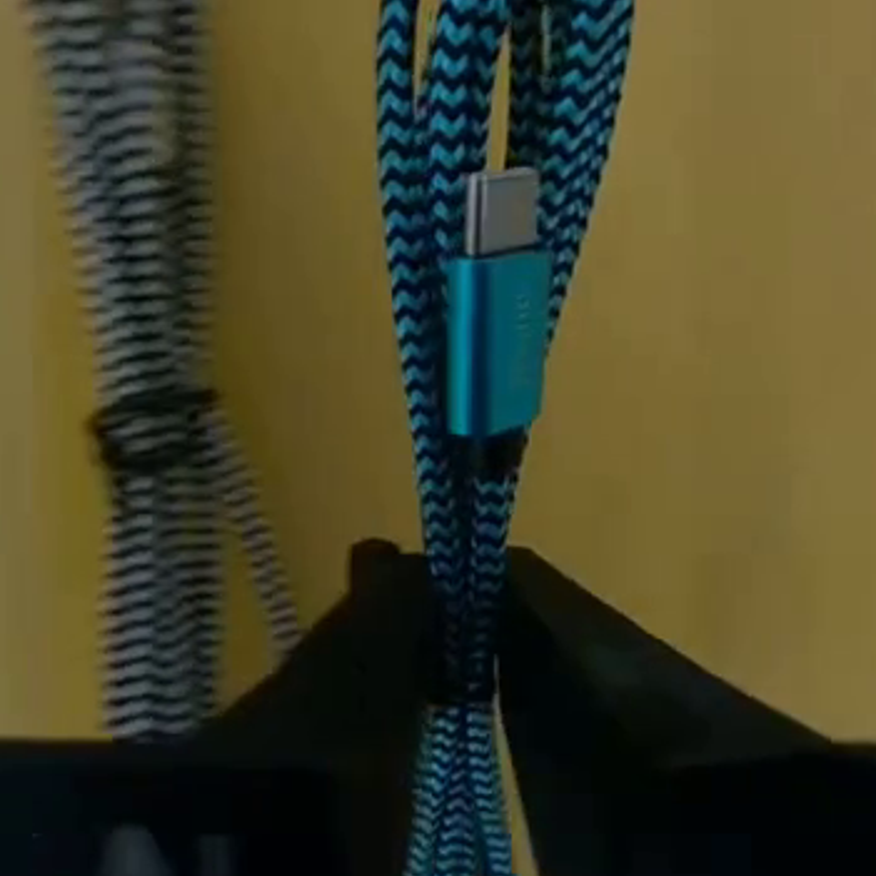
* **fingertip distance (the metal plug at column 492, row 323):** 4.5 cm.
